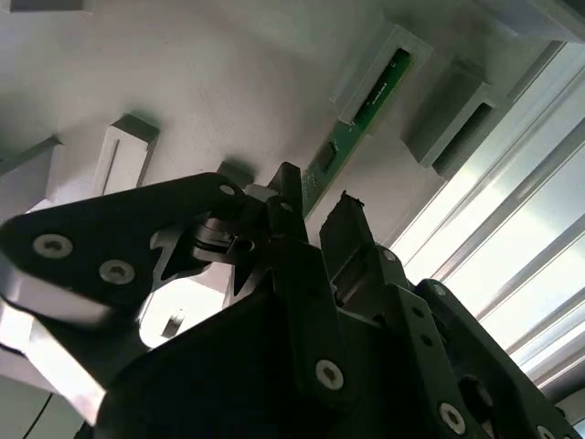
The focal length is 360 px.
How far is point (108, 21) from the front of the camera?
137mm

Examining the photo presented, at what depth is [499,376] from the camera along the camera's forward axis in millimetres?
92

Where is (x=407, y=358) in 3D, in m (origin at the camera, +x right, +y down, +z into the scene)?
(0.025, 0.031, 0.078)

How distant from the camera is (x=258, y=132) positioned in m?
0.157

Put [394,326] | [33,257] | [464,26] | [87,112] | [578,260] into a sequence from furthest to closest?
[578,260] > [87,112] > [464,26] > [394,326] > [33,257]

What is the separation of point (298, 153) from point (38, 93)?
11.4 cm

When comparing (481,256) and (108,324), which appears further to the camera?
(481,256)

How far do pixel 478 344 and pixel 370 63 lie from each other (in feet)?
0.312

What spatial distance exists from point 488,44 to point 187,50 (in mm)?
116

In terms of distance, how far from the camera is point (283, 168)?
147 millimetres

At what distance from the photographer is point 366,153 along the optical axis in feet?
0.527

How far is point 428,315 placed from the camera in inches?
3.73

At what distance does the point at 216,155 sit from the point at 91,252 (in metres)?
0.099

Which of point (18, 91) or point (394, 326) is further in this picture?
point (18, 91)

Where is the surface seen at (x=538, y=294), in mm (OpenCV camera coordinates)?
(143, 45, 207)

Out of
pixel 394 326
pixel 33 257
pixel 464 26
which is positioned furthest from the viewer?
pixel 464 26

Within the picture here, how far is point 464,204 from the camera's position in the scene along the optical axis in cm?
18.0

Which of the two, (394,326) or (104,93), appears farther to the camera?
(104,93)

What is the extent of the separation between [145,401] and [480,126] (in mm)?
133

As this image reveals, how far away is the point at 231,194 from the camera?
116 millimetres

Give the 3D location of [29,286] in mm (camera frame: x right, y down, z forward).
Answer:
(-45, 12, 62)

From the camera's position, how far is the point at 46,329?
0.063 metres

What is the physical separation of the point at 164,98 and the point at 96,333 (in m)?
0.111
